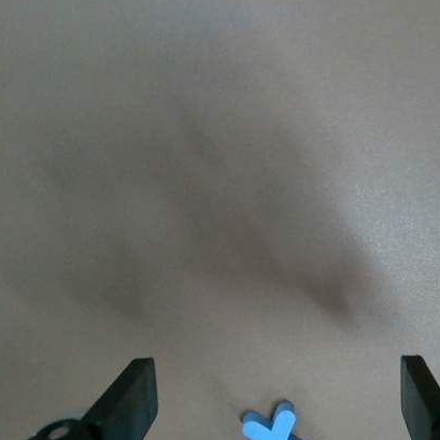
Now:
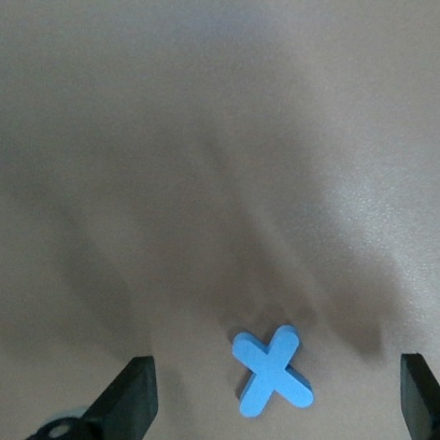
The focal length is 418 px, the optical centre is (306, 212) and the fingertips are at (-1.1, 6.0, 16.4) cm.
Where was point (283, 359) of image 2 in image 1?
[285, 432]
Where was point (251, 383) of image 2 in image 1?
out of view
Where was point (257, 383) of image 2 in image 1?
out of view
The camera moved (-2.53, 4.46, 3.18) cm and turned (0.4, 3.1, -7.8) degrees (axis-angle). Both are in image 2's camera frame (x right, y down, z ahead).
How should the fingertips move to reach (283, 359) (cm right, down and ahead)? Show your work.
Same point in image 1: (285, 432)
Lens distortion: small
With the camera's turn undone = (285, 432) rotated by (-0.4, -3.1, 7.8) degrees = (232, 431)
Shift in y = 431 - 359 = 72 px
Pixels from centre = 431 - 212 = 219 px
Depth = (focal length * move down - pixels from centre * move ahead) / shift = (418 * 4.46 - 219 * 3.18) / 72 = (1864.28 - 696.42) / 72 = 1167.86 / 72 = 16.2 cm
Right of the camera = (x - centre x) * depth / focal length = (283 - 306) * 16.2 / 418 = -0.9 cm
Down from the camera = (y - centre y) * depth / focal length = (359 - 212) * 16.2 / 418 = 5.7 cm
From the fingertips = (right, down, depth) - fingertips = (-0.9, 5.7, 16.2) - (-1.1, 6.0, 16.4) = (0.2, -0.3, -0.2) cm
Between the fingers? yes
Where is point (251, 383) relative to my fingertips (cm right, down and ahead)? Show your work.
Same point in image 1: out of view, so can't triangulate
Depth by eye: about 16.0 cm
Right of the camera = (x - centre x) * depth / focal length = (251 - 306) * 16.0 / 418 = -2.1 cm
Down from the camera = (y - centre y) * depth / focal length = (383 - 212) * 16.0 / 418 = 6.5 cm
From the fingertips = (right, down, depth) - fingertips = (-2.1, 6.5, 16.0) - (-1.1, 6.0, 16.4) = (-1.0, 0.5, -0.4) cm
Between the fingers? yes
